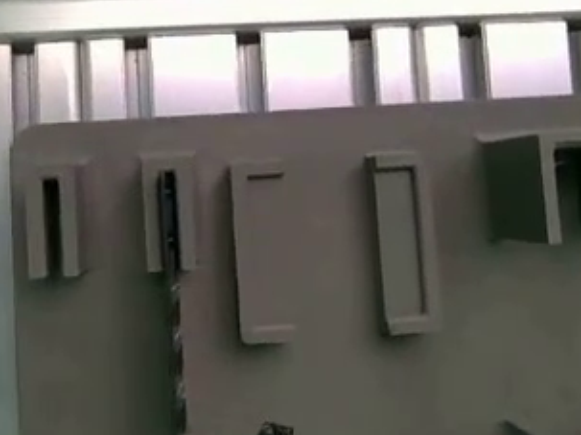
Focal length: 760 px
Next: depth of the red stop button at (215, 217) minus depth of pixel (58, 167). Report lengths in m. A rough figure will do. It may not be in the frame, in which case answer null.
null
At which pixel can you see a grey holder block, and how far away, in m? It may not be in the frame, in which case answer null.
(334, 411), 0.27 m
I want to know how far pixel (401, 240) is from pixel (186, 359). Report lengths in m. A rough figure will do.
approx. 0.08 m
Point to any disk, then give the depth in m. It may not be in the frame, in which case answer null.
null
